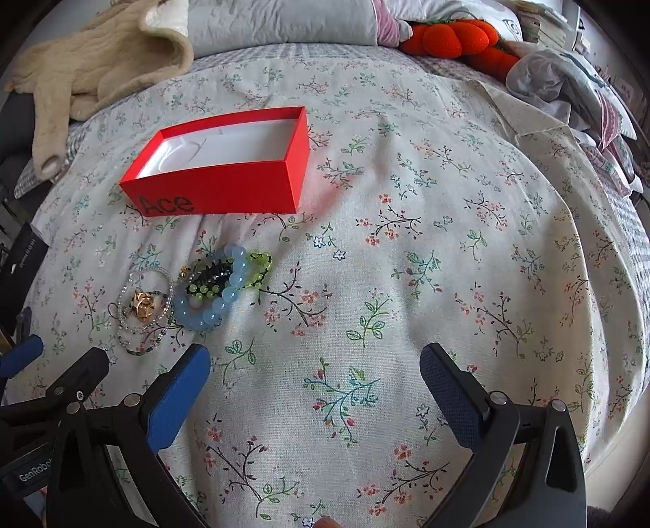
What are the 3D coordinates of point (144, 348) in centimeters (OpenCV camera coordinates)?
(-13.8, 5.9, 15.8)

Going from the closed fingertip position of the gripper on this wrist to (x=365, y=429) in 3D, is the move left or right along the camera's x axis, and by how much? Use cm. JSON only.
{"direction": "right", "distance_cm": 2.7}

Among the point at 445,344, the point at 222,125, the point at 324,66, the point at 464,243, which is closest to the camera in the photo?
the point at 445,344

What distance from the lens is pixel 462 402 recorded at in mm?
64

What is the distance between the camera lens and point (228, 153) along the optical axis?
202mm

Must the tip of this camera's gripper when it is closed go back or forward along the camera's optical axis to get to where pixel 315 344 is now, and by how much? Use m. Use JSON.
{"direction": "forward", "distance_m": 0.022}

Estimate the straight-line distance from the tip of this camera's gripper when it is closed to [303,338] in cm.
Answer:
2.7

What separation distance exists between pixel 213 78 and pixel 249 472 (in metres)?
0.592

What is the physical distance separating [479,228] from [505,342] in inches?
4.30

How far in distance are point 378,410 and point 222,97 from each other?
52.2 cm

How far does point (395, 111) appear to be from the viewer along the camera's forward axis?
309 mm

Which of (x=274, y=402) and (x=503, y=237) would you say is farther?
(x=503, y=237)

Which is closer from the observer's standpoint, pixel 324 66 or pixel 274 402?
pixel 274 402

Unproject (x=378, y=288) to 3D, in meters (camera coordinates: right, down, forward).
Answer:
(0.044, 0.010, 0.176)

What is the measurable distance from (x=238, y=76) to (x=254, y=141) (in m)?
0.312

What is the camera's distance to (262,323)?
0.163m

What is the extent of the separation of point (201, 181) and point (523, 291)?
0.295 meters

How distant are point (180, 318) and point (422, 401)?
0.184 m

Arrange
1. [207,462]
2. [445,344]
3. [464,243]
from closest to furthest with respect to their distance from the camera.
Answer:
[207,462], [445,344], [464,243]

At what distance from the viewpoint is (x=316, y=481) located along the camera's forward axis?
0.365 ft

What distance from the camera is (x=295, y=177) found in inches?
7.55

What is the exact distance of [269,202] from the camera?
0.198m

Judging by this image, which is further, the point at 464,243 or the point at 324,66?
the point at 324,66

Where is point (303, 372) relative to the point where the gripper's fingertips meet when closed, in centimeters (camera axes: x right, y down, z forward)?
(-1.0, 2.3, 1.2)

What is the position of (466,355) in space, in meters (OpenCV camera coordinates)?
(0.104, 0.057, 0.146)

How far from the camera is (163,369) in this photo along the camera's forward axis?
0.149 meters

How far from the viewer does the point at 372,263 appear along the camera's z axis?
18.6cm
